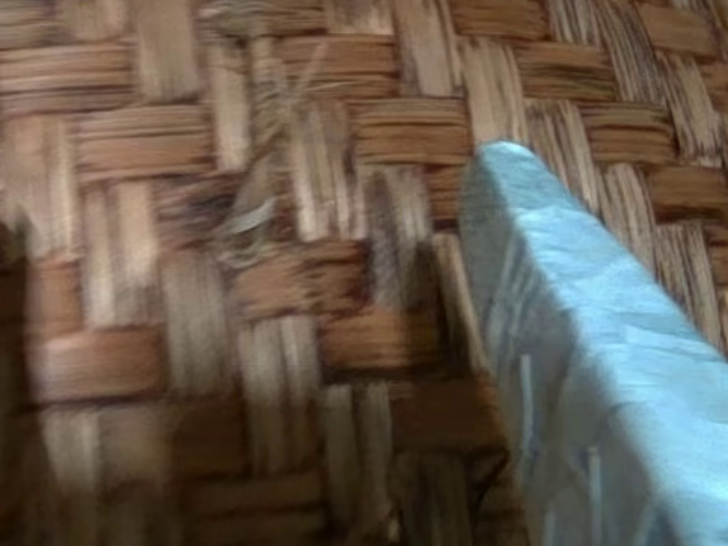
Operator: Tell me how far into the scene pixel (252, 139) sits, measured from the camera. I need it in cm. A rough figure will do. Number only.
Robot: 18
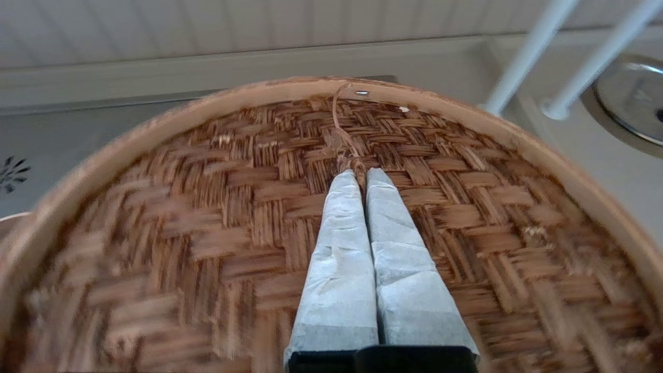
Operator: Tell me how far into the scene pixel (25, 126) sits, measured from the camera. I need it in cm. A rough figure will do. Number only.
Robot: 55
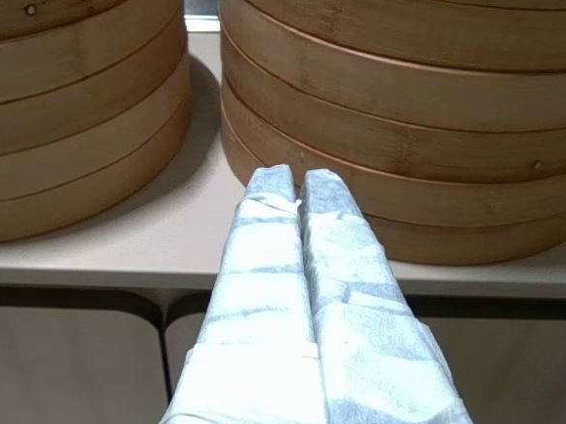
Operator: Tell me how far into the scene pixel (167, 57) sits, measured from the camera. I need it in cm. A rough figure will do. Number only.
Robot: 36
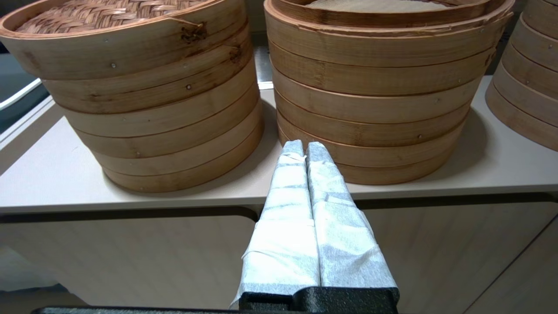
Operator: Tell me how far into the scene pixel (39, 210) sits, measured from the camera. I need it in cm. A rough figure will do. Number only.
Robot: 37
